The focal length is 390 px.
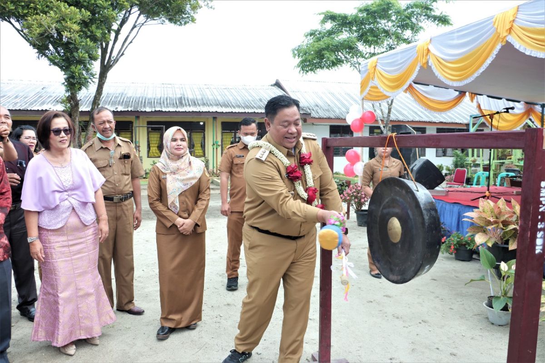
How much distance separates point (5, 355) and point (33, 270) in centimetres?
100

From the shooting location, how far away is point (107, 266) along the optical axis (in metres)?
3.54

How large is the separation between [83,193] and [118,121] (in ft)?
44.5

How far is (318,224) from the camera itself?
8.00 metres

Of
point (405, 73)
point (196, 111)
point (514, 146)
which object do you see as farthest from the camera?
point (196, 111)

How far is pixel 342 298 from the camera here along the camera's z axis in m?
4.05

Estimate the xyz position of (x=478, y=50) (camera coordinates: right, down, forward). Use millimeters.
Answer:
(2571, -1632, 4883)

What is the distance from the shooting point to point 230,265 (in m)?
4.34

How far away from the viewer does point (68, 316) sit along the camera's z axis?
9.61 feet

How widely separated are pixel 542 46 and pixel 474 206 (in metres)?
2.37

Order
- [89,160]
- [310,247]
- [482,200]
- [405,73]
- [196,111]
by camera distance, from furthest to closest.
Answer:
[196,111]
[405,73]
[482,200]
[89,160]
[310,247]

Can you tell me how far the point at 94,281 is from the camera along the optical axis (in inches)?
122

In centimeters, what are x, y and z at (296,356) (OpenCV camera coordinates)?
(15, 110, 247)

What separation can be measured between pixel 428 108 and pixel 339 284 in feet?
20.1

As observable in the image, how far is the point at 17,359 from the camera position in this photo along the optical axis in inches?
112

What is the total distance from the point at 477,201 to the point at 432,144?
4.35m

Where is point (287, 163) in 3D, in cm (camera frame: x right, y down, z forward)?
(9, -11, 240)

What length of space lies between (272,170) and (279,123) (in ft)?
0.93

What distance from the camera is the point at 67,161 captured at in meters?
2.97

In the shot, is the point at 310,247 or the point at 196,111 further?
the point at 196,111

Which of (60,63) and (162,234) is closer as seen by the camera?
(162,234)

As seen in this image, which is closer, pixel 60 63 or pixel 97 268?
pixel 97 268

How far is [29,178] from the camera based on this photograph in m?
2.77
